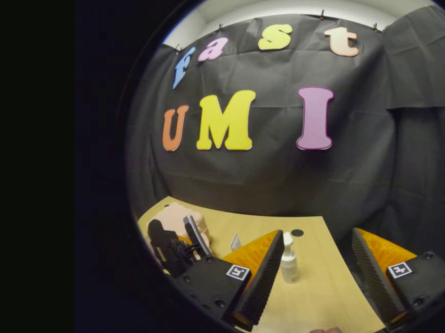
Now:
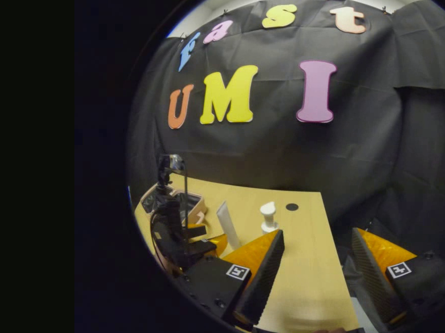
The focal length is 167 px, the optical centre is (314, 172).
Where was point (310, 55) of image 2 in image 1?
[307, 81]
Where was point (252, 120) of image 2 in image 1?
[251, 148]
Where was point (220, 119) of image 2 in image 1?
[218, 145]
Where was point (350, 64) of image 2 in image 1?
[345, 89]
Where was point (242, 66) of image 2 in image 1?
[239, 91]
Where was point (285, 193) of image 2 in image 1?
[288, 219]
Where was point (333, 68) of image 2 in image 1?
[330, 94]
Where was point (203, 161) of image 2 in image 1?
[202, 188]
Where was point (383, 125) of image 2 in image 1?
[379, 147]
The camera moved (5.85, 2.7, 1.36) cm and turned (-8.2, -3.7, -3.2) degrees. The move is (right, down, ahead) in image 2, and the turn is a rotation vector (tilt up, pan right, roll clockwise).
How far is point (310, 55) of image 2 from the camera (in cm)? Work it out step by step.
In image 1: (307, 81)
Lens distortion: too large to triangulate
Estimated depth ≈ 62.2 cm
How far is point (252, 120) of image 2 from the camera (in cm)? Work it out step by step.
In image 1: (251, 148)
Lens distortion: too large to triangulate
Estimated depth ≈ 74.4 cm
